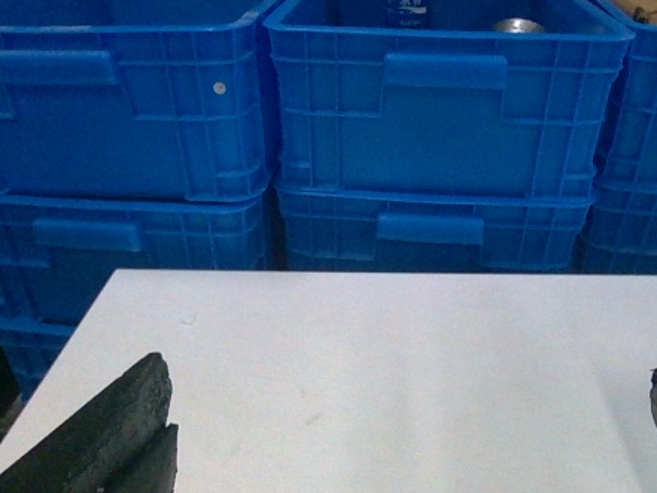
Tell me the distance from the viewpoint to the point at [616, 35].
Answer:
~49.1 centimetres
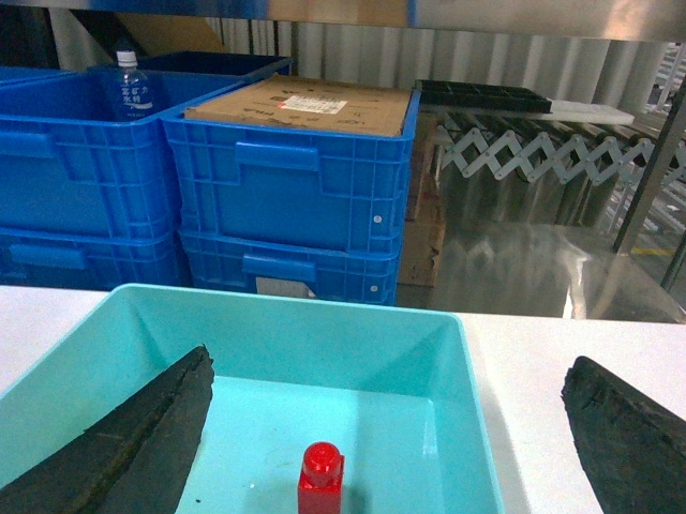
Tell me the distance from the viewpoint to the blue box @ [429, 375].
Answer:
~41.1 centimetres
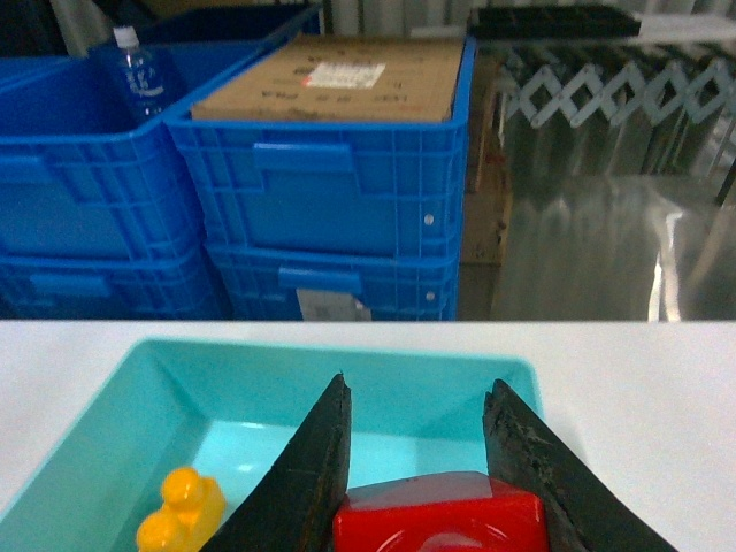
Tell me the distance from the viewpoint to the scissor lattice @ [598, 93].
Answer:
~126.8 centimetres
